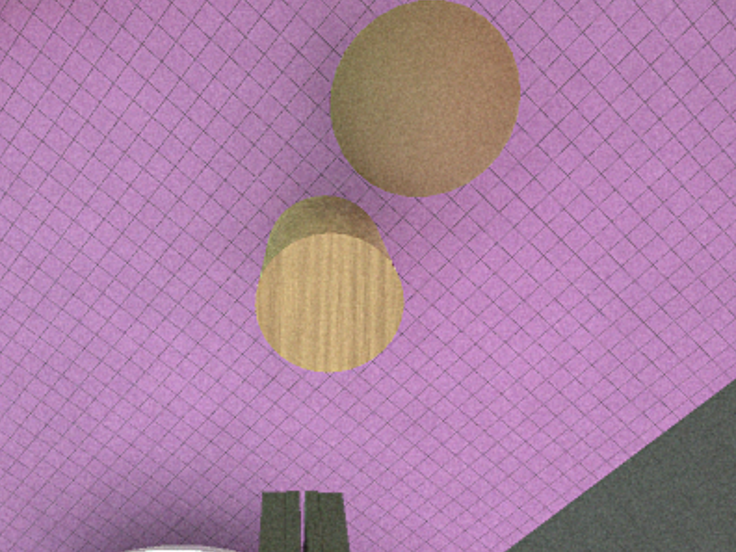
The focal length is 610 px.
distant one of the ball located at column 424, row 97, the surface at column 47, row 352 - The surface at column 47, row 352.
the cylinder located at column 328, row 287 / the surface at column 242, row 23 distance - 0.098 m.
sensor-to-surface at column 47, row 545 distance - 0.267 m.
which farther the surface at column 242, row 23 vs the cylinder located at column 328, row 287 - The surface at column 242, row 23.
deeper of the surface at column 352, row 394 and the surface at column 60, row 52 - The surface at column 352, row 394.
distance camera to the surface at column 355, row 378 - 0.255 m.
